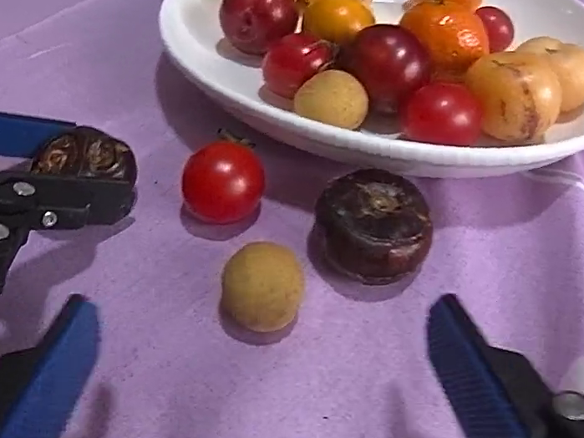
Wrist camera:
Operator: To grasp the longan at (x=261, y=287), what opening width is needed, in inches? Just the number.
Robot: 1.0
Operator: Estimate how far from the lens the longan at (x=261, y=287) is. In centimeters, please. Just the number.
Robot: 14.7
